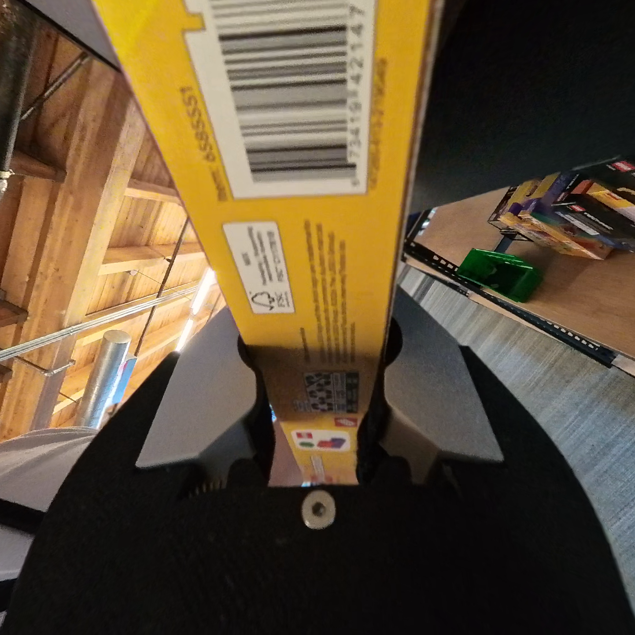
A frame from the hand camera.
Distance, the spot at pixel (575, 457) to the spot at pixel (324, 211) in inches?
61.6
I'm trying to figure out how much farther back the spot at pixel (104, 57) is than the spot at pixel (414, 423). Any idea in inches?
20.2
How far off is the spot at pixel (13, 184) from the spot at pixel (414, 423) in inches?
126.2
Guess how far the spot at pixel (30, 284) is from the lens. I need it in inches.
96.4
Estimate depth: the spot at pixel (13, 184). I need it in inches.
84.8
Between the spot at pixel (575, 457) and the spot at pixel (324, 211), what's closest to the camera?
spot at pixel (324, 211)
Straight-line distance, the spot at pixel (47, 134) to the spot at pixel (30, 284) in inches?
46.2
